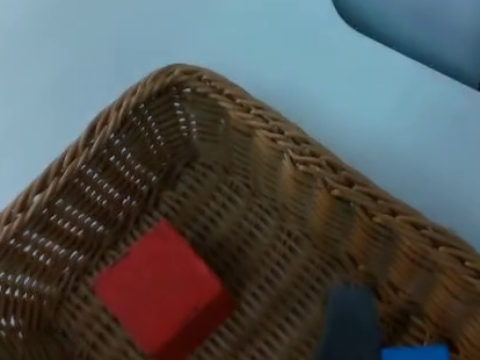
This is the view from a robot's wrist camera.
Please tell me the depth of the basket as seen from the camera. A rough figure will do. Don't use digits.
thirty-eight centimetres

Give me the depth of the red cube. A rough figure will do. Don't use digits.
thirty-five centimetres

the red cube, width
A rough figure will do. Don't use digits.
five centimetres

